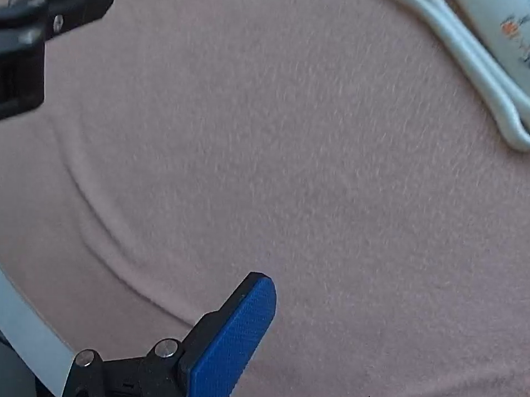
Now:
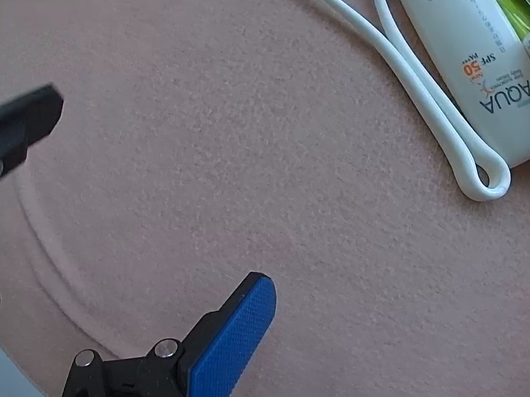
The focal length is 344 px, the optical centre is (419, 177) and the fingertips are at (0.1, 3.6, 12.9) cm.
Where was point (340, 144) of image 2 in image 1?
[390, 98]
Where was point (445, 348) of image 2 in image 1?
[492, 293]
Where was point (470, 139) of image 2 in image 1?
[511, 92]
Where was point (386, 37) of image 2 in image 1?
[428, 2]
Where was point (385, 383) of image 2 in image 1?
[434, 328]
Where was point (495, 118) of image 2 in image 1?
out of view
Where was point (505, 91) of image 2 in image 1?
out of view
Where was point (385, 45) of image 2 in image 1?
[428, 9]
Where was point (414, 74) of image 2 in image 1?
[456, 35]
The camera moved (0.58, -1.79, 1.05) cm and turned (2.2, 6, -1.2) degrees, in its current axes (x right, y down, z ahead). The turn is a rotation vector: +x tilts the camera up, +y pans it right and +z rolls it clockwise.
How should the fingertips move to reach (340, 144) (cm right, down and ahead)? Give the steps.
In image 1: (390, 98)
Lens distortion: small
Corrected for the turn = (390, 98) rotated by (-2.2, -6, 1.2) degrees = (355, 110)
Parallax in y = 110 - 144 = -34 px
Pixels from centre = 110 - 177 = -67 px
Depth = (focal length × move down - pixels from centre × move ahead) / parallax = (344 × (-1.79) - (-67) × 1.05) / (-34) = (-615.76 - (-70.35)) / (-34) = -545.41 / (-34) = 16.0 cm
Right of the camera = (x - centre x) × depth / focal length = (340 - 419) × 16.0 / 344 = -3.7 cm
Down from the camera = (y - centre y) × depth / focal length = (144 - 177) × 16.0 / 344 = -1.5 cm
From the fingertips = (right, down, depth) - fingertips = (-3.7, -1.5, 16.0) - (0.1, 3.6, 12.9) = (-3.8, -5.1, 3.1) cm
Would closing now pinch that exact spot? no
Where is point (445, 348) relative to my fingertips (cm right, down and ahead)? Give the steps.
In image 1: (492, 293)
Lens distortion: too large to triangulate
Depth ≈ 14.9 cm
Right of the camera ≈ 1.2 cm
Down from the camera ≈ 8.2 cm
From the fingertips = (right, down, depth) - fingertips = (1.2, 8.2, 14.9) - (0.1, 3.6, 12.9) = (1.1, 4.6, 2.0) cm
Would closing now pinch that exact spot? no
